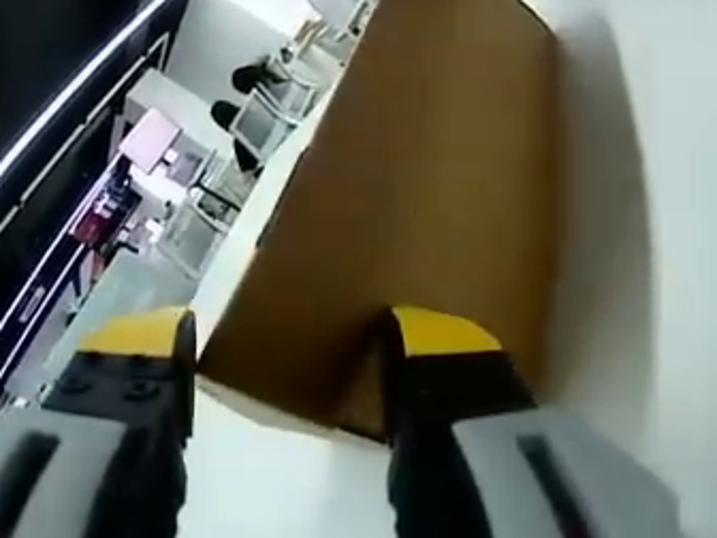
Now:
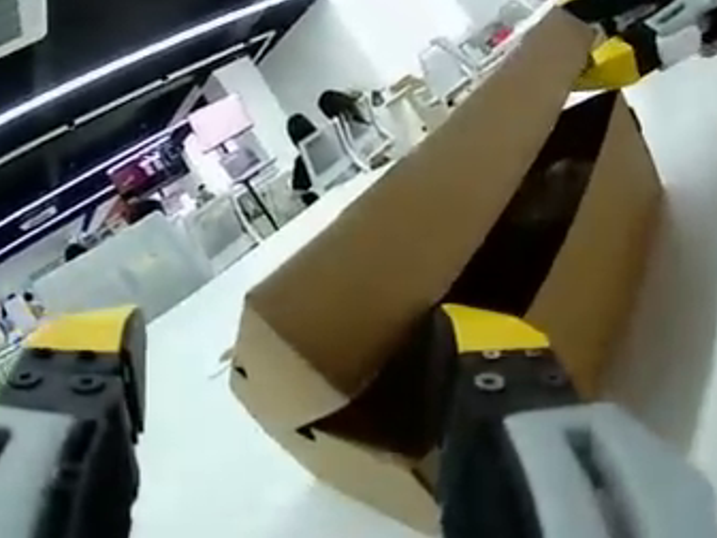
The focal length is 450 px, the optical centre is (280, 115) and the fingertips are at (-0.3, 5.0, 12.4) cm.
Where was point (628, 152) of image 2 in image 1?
[509, 20]
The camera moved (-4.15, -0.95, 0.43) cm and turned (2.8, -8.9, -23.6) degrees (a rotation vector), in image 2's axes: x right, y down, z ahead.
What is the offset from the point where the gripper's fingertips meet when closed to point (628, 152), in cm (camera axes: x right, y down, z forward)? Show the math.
Match in image 1: (509, 20)
Lens distortion: too large to triangulate
Depth by eye: about 23.3 cm
Right of the camera: about 23.2 cm
Down from the camera: about 2.5 cm
Offset = (right, down, depth) - fingertips = (23.2, 2.5, 23.3) - (-0.3, 5.0, 12.4) = (23.5, -2.5, 10.9) cm
Between the fingers? no
